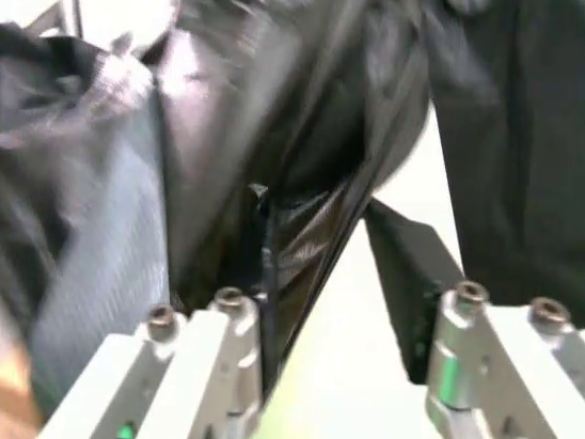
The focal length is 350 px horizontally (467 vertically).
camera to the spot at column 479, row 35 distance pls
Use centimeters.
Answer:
Close to 35.7 centimeters.
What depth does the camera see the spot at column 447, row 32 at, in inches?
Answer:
Approximately 14.7 inches.
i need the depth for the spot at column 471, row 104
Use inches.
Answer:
Close to 14.6 inches.
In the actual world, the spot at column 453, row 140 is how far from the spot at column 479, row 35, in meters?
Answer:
0.082 meters or so.
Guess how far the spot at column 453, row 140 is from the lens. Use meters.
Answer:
Somewhere near 0.388 meters.
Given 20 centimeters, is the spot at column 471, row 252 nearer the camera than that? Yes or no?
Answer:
No.
